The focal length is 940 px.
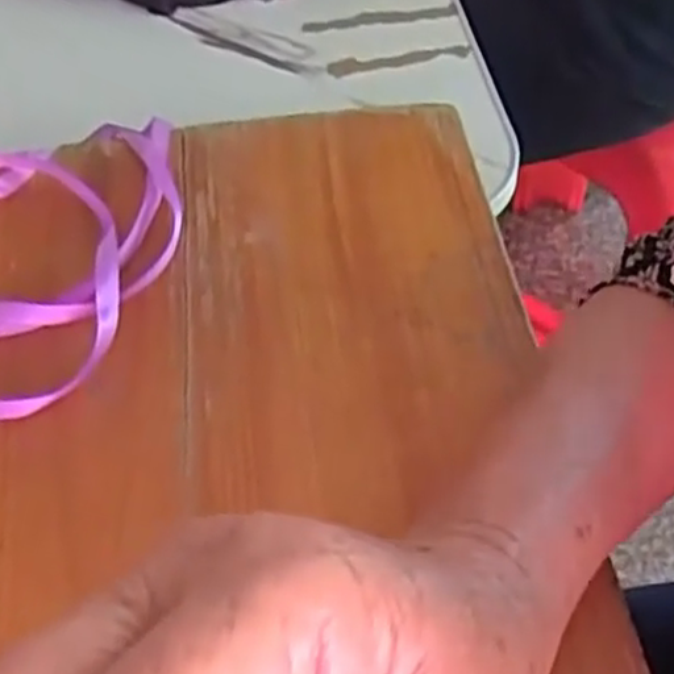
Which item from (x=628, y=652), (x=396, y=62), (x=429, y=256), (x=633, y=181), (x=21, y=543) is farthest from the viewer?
(x=633, y=181)

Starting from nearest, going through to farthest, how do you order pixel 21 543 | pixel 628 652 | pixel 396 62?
pixel 628 652
pixel 21 543
pixel 396 62

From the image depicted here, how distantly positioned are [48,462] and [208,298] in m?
0.099

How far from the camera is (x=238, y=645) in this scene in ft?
0.470

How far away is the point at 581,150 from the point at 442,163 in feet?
1.584

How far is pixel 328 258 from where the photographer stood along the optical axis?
0.427 metres

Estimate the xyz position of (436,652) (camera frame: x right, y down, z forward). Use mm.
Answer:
(17, 55, 163)

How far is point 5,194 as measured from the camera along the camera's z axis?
46.9 centimetres

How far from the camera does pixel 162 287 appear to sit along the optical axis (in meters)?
0.423

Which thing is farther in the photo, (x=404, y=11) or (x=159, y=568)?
(x=404, y=11)

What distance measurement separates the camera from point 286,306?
0.413m

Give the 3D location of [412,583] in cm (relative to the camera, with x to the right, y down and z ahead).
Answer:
(1.4, 4.4, 16.6)

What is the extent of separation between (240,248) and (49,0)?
0.329 metres

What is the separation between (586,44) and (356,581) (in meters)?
0.745

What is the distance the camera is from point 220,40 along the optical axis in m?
0.623

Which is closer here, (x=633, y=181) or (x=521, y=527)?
(x=521, y=527)

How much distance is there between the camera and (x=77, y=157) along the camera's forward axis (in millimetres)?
492

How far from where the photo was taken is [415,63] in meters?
0.593

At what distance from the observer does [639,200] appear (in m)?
0.988

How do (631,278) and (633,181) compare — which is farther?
(633,181)

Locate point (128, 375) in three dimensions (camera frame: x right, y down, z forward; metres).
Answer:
(-0.084, 0.016, 0.390)

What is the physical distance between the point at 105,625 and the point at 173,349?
245 mm

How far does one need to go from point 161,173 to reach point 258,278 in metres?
0.080
